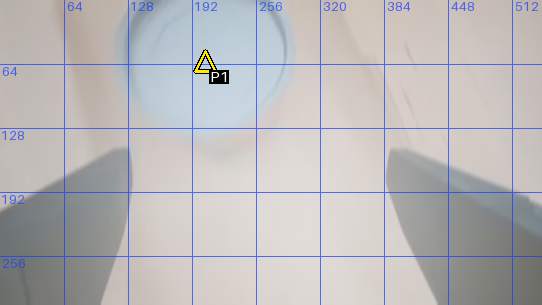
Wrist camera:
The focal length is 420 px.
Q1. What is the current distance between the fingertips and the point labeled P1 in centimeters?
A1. 5.2

